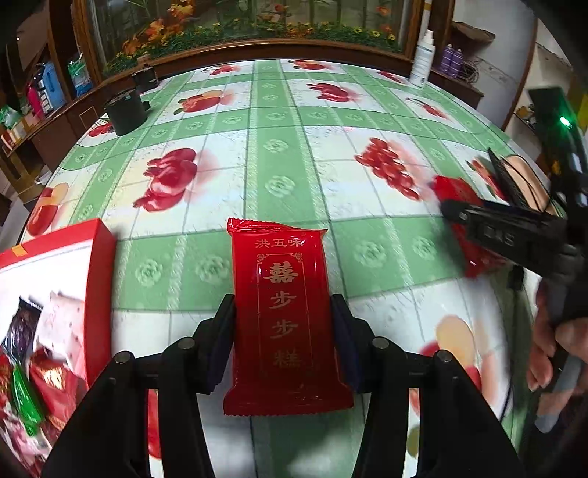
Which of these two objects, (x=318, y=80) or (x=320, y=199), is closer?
(x=320, y=199)

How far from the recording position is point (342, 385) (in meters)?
0.08

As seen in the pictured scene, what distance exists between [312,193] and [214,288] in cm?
10.1

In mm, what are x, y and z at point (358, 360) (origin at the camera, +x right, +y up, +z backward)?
(26, -41, -67)

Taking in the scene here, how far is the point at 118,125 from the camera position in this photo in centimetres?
23.3

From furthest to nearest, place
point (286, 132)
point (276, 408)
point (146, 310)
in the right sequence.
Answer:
point (286, 132) → point (146, 310) → point (276, 408)

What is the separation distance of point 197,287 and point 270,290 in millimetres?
51

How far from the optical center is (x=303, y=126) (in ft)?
0.76

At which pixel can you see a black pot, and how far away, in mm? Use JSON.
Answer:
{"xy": [127, 110], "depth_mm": 225}

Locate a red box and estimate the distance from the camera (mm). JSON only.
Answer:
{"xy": [99, 279], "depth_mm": 112}

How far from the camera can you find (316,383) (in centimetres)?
8.5

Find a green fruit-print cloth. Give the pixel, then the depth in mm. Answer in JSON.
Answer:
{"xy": [279, 147], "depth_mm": 207}

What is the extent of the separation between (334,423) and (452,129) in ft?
1.41

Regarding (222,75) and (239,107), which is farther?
(222,75)

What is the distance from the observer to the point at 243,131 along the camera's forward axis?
0.738 ft

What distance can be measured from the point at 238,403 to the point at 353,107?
0.35 metres

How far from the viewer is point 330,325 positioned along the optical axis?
101 mm

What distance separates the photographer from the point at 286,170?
0.614 feet

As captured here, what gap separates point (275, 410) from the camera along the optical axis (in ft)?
0.26

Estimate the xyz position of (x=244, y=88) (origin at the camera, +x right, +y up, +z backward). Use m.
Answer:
(-0.062, 0.247, -0.306)
